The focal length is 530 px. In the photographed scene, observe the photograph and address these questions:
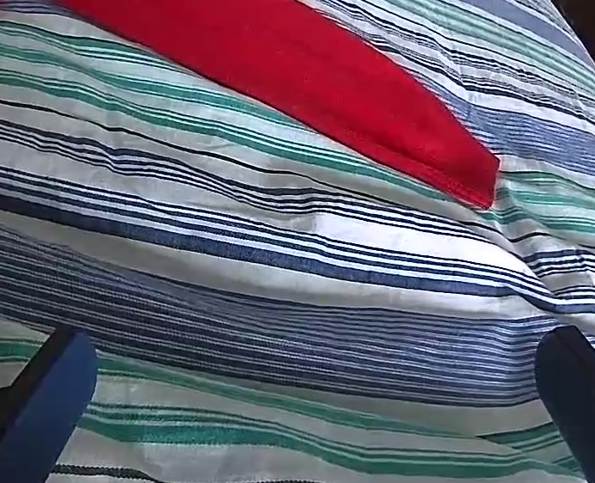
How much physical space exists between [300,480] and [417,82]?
307 mm

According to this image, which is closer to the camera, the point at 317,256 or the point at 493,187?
the point at 317,256

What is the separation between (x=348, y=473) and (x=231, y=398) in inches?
1.79

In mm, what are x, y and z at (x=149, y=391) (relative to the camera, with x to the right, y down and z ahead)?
(-46, 48, 157)

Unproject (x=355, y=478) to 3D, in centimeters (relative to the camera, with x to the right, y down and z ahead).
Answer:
(1.8, 7.8, 16.1)

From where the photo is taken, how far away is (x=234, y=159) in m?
0.275

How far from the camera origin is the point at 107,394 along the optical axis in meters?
0.152

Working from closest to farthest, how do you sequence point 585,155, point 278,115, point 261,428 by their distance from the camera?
point 261,428 < point 278,115 < point 585,155

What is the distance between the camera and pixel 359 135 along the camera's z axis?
322 millimetres

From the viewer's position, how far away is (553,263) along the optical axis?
0.329 metres

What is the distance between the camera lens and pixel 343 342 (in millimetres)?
237

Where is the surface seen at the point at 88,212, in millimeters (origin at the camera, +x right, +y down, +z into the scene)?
(-93, -11, 222)

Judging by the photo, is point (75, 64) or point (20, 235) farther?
point (75, 64)

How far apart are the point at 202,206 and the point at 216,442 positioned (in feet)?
0.411

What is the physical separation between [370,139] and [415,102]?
0.063 meters

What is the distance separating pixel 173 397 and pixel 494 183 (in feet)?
0.921

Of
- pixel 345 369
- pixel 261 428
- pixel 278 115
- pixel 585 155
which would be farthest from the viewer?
pixel 585 155

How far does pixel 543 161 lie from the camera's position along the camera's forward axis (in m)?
0.398

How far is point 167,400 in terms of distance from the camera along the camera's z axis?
0.157 m

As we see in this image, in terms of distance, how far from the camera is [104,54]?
0.903ft

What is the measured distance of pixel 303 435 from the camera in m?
0.167

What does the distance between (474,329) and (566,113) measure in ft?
0.966
